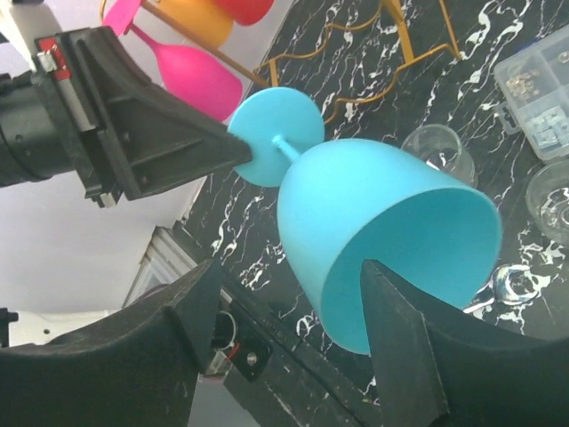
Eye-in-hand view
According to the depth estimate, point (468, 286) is 169 mm from the camera.
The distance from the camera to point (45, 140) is 229 mm.
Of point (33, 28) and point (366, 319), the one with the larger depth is point (33, 28).
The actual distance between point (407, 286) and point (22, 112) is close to 232 mm.
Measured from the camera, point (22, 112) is 224 mm away.
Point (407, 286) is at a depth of 107 mm.
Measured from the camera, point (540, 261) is 422 mm away.
